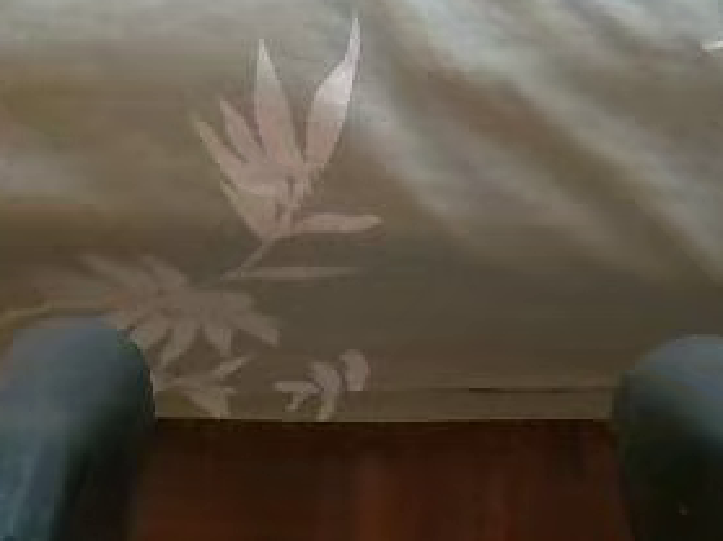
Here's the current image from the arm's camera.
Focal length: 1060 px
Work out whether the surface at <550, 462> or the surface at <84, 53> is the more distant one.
the surface at <550, 462>
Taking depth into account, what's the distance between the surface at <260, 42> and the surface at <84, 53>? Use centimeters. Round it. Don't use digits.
five centimetres
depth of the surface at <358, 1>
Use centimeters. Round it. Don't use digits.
thirty centimetres
